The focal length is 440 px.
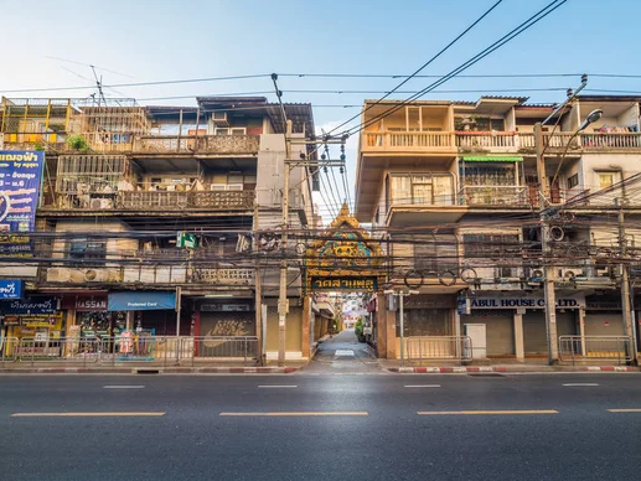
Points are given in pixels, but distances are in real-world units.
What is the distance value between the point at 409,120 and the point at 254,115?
9.46 metres

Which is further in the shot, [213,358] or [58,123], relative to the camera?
[58,123]

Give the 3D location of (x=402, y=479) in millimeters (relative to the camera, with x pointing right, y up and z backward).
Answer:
(902, -2628, -4844)

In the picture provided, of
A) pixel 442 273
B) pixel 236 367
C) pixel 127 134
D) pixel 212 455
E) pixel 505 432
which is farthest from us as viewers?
pixel 127 134

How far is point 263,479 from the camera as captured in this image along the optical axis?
191 inches

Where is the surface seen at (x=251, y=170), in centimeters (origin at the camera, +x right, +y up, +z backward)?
(-415, 420, -2649)

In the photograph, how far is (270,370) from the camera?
701 inches

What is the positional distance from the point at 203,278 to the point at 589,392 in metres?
18.1

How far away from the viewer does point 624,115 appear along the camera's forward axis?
25626 millimetres

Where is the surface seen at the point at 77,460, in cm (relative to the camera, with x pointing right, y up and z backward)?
(-304, -275, -557)

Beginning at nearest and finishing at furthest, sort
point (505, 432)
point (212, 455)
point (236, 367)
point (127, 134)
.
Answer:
point (212, 455) < point (505, 432) < point (236, 367) < point (127, 134)

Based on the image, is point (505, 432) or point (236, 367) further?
point (236, 367)

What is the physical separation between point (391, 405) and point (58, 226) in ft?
74.8

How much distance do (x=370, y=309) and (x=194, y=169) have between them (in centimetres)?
1615

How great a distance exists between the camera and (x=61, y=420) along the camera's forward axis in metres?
7.69

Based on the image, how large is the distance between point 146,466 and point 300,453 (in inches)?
73.4

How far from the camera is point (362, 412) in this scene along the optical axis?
814cm

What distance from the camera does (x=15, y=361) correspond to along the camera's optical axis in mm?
19991

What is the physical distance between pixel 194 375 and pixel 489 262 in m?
15.2

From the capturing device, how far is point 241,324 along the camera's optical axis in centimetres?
2438

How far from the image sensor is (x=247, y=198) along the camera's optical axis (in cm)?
2425

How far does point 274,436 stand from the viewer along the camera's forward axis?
6494 millimetres

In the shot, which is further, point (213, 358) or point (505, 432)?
point (213, 358)
